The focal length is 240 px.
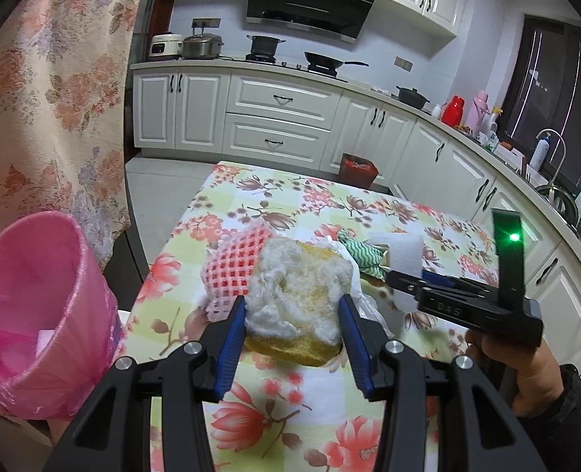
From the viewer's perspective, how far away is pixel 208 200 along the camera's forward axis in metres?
0.40

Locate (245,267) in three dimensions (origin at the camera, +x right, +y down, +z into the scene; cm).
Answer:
(-4.1, 2.8, 21.5)

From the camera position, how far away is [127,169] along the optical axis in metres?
1.53

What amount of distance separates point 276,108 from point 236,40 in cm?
83.9

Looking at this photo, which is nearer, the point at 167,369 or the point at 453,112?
the point at 167,369

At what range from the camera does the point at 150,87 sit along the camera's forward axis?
1.28 m

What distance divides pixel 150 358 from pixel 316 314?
0.19 metres

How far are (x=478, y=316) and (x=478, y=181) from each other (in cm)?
112.8

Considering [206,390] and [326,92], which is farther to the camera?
[326,92]

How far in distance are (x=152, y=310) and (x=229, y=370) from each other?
20.4 cm

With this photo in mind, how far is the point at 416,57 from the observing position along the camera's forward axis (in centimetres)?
154.1

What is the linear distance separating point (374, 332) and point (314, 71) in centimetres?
182.5

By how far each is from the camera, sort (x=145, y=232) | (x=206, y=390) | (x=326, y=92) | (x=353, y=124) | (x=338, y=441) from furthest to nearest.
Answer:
1. (x=353, y=124)
2. (x=326, y=92)
3. (x=145, y=232)
4. (x=338, y=441)
5. (x=206, y=390)

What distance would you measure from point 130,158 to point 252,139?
1.08m

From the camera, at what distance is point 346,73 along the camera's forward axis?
172.1 cm

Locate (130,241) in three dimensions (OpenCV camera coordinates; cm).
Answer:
(-50.4, 1.4, 64.6)

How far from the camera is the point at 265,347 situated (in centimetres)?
10.7

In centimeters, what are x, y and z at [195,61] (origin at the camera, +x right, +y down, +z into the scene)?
(-63.0, -115.5, 120.8)

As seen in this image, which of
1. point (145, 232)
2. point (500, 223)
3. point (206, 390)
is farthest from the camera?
point (145, 232)

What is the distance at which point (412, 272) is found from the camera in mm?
243

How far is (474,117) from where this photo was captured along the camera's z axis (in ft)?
3.86

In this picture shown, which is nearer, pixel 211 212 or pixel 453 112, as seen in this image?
pixel 211 212

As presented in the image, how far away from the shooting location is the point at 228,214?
0.38m
